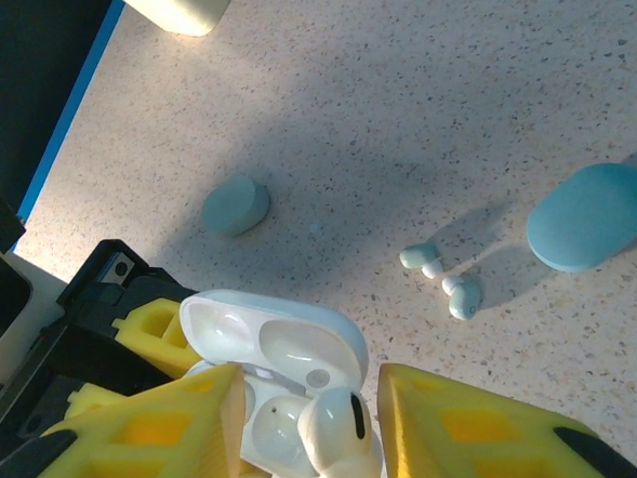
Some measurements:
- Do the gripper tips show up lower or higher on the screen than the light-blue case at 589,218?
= lower
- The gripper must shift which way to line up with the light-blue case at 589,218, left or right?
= right
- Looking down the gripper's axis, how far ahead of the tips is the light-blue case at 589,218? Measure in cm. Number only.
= 11.7
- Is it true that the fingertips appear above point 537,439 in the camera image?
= yes
